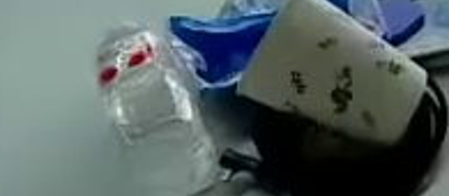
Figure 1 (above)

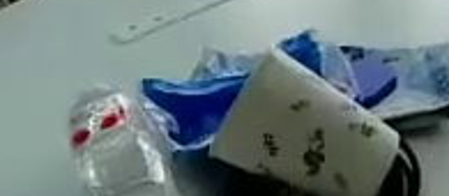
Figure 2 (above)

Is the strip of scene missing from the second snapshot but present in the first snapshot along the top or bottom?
bottom
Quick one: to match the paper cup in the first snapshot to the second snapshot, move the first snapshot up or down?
down
